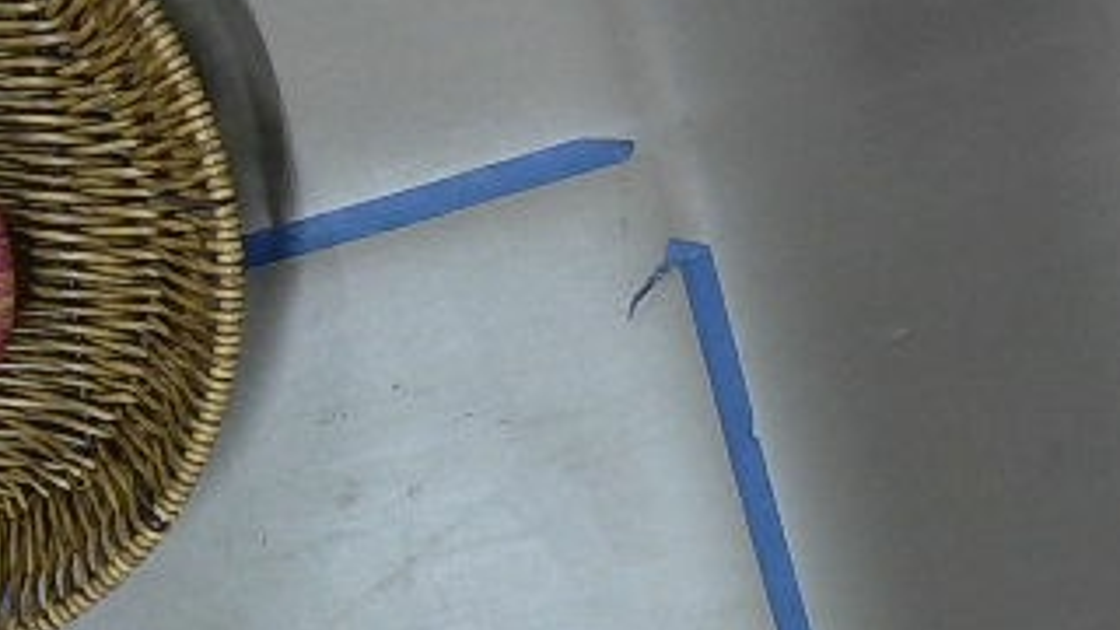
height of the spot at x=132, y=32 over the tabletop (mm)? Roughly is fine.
23 millimetres
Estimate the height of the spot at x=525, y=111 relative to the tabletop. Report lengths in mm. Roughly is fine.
0 millimetres
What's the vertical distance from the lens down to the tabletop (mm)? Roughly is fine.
464 millimetres
